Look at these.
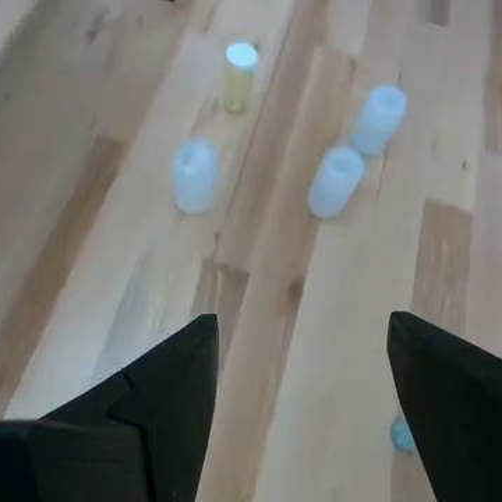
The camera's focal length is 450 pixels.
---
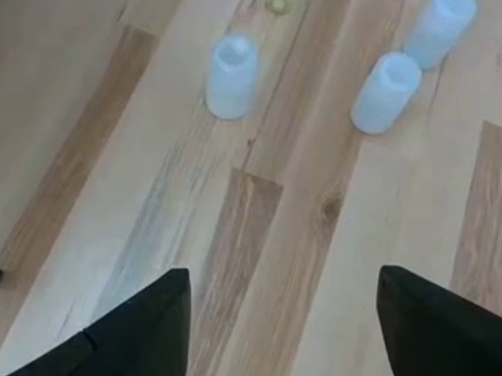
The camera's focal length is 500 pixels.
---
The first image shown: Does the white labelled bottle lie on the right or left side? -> right
